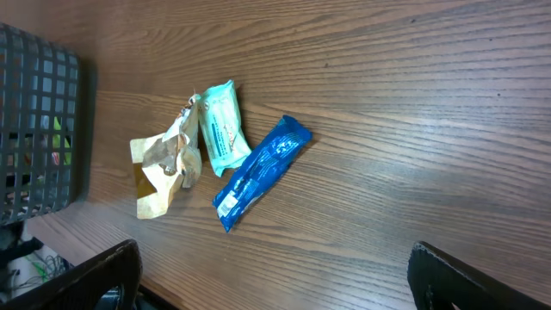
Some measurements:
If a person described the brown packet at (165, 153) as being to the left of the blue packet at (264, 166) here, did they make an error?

no

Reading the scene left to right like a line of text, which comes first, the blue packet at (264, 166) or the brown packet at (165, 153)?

the brown packet

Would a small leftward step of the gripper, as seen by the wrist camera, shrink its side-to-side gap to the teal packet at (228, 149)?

yes

